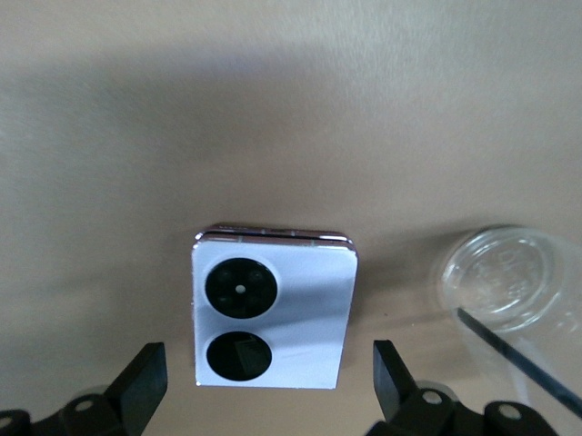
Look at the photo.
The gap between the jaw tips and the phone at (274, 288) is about 2.8 centimetres.
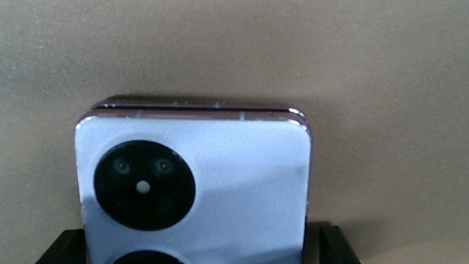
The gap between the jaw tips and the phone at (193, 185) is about 5.2 centimetres.
